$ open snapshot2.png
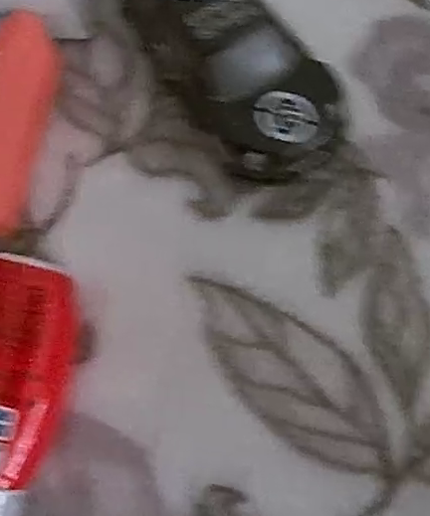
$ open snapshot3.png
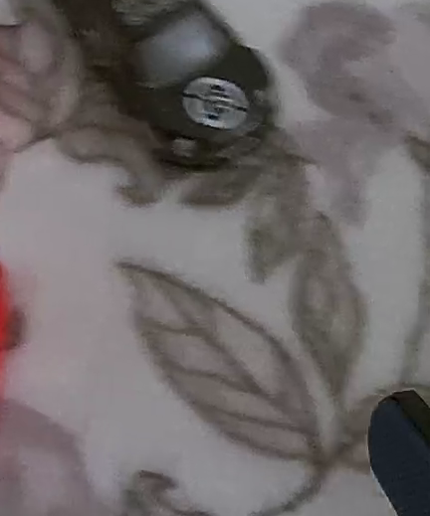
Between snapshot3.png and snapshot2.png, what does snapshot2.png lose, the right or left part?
right

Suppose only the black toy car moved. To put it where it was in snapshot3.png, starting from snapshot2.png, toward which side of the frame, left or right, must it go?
left

